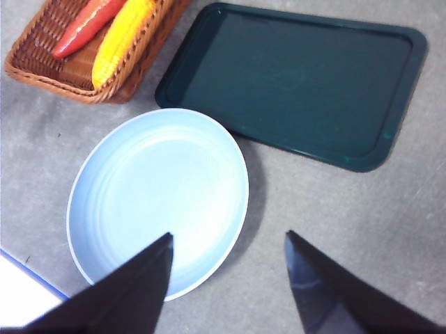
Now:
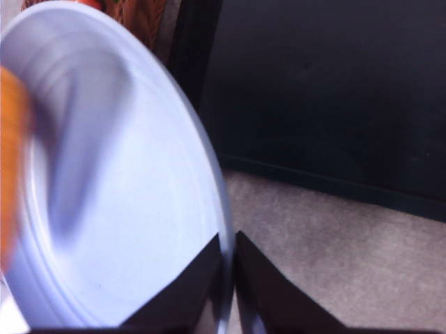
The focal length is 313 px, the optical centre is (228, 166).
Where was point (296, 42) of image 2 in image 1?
[274, 57]
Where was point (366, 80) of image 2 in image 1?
[310, 86]
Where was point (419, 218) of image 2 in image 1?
[326, 164]
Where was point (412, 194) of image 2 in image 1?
[324, 149]
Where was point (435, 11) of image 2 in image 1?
[353, 58]
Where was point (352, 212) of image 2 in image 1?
[288, 159]
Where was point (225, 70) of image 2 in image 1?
[222, 63]
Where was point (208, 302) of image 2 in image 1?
on the gripper
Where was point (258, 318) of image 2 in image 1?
on the gripper
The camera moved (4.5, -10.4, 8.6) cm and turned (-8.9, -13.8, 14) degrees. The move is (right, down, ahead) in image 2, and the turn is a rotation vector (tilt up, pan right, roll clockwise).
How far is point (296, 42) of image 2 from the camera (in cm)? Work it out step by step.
Match in image 1: (274, 57)
Lens distortion: small
Without the rotation = (274, 57) rotated by (8.9, 13.8, -14) degrees = (322, -29)
Parallax in y = -29 − 42 = -71 px
Pixels from centre = -29 − 166 = -195 px
Depth = (focal length × move down − pixels from centre × move ahead) / parallax = (313 × (-10.4) − (-195) × 8.6) / (-71) = (-3255.2 − (-1677)) / (-71) = -1578.2 / (-71) = 22.2 cm
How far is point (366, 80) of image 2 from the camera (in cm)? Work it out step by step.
Match in image 1: (310, 86)
Lens distortion: small
Without the rotation = (310, 86) rotated by (8.9, 13.8, -14) degrees = (372, -10)
Parallax in y = -10 − 80 = -90 px
Pixels from centre = -10 − 166 = -176 px
Depth = (focal length × move down − pixels from centre × move ahead) / parallax = (313 × (-10.4) − (-176) × 8.6) / (-90) = (-3255.2 − (-1513.6)) / (-90) = -1741.6 / (-90) = 19.4 cm
